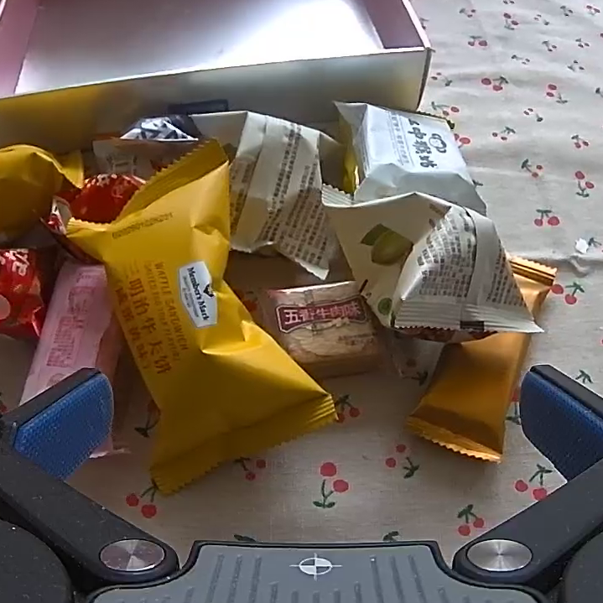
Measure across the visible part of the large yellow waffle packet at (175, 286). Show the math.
Actual span ≈ 11.1 cm
Endpoints: (135, 194), (249, 455)
Span in the image = √((249 - 135)² + (455 - 194)²) = 285 px
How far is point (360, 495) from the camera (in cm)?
22.0
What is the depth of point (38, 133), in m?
0.314
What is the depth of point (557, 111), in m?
0.367
